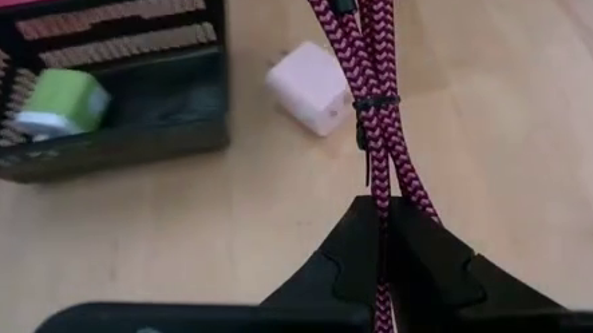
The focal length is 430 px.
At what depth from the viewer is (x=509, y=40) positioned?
0.887ft

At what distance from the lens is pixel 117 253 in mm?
241

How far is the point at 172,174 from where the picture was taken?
260 millimetres

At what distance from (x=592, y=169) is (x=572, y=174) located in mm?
12

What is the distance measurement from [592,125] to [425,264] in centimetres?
22.5

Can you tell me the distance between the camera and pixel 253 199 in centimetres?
24.4

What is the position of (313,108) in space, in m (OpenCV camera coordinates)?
(0.010, -0.032, 0.238)

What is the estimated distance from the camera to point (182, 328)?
0.120 ft

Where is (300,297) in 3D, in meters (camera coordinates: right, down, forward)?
(0.001, 0.018, 0.059)

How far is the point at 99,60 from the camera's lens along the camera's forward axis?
0.302m

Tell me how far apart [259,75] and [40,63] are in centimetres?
14.7

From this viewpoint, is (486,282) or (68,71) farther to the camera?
(68,71)

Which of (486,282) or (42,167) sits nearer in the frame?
(486,282)

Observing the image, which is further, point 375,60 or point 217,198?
point 217,198

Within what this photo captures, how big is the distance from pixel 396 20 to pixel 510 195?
5.66 inches

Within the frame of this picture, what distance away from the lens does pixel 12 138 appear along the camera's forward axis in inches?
10.66

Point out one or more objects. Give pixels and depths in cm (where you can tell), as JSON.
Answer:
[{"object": "maroon braided cord", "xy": [348, 23]}, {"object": "pink cube", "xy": [312, 87], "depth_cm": 24.3}]

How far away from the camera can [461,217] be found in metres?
0.221
